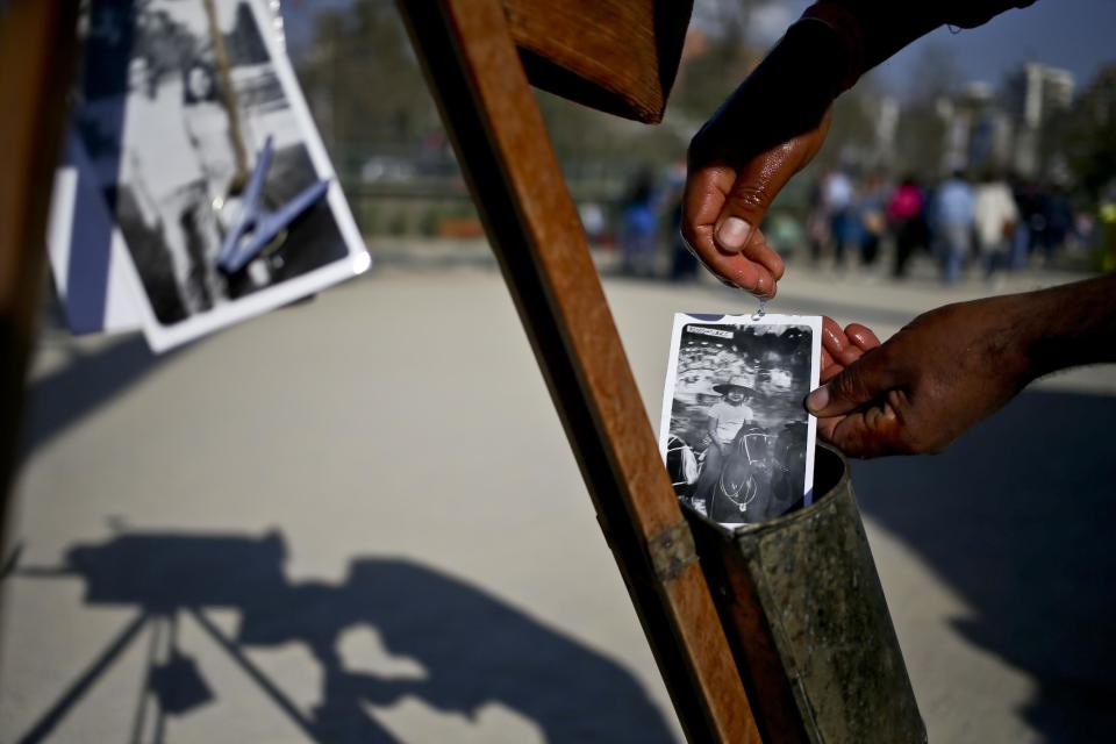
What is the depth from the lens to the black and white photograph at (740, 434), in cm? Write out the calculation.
Opposite edges: (740, 315), (740, 527)
Actual size across the line of sight: about 26.1 cm
Size in pixels = 527 - 315 = 212 px
Focal length: about 980 px
Distance = focal length * actual size / size in pixels = 980 * 26.1 / 212 = 120.7 cm
